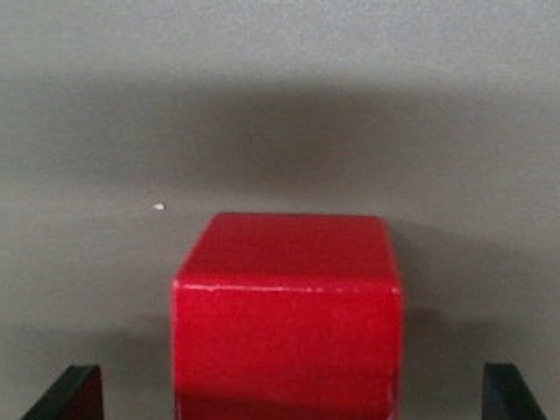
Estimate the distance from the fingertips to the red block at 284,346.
32 millimeters

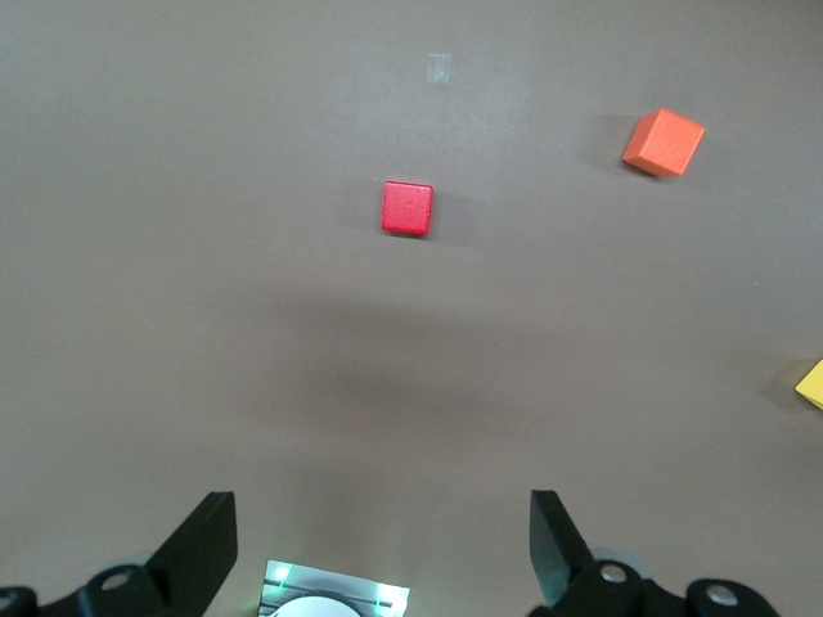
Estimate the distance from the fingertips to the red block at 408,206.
387 millimeters

